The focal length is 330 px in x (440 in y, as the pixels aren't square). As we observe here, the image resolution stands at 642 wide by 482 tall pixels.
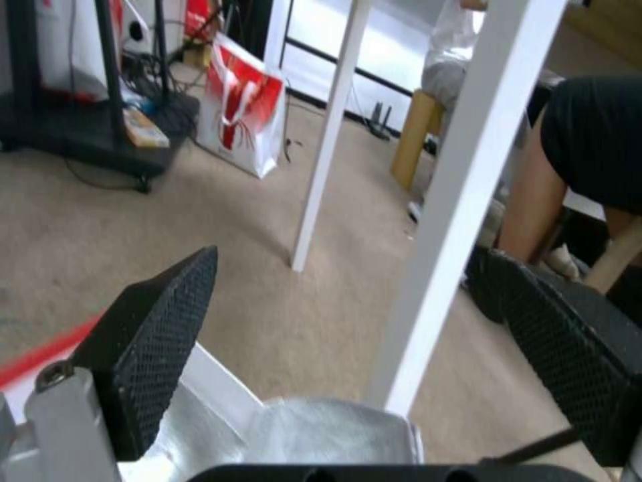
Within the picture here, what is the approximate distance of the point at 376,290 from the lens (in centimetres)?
95.1

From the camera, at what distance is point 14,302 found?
521 millimetres

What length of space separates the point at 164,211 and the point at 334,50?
2.277 meters

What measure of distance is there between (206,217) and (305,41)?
217.6cm

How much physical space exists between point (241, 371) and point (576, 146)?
0.884 m

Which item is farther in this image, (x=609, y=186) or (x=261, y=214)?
(x=261, y=214)

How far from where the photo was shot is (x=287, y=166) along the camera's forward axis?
147.7 centimetres

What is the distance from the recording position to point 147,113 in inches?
43.19

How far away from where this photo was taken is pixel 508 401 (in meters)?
0.761

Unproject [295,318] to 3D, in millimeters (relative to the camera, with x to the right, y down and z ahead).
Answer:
(-62, 127, 735)

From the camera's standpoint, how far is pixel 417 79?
2.962 metres

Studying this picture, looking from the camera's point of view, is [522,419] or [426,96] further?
[426,96]

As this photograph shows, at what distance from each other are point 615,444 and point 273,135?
129.2 centimetres

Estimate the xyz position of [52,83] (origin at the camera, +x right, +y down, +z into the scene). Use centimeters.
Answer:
(-75.5, -33.4, 89.5)

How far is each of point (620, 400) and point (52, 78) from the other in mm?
1210

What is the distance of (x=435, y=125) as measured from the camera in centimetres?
176.1

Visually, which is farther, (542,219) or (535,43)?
(542,219)

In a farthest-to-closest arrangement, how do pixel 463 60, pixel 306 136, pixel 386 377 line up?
1. pixel 306 136
2. pixel 463 60
3. pixel 386 377

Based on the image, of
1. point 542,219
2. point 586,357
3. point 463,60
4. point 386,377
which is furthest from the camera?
point 463,60

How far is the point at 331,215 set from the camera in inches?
48.55

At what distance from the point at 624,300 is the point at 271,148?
115.4 cm

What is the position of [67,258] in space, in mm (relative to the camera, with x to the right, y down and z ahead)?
(-502, 22, 632)

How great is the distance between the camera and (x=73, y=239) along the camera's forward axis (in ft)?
2.224
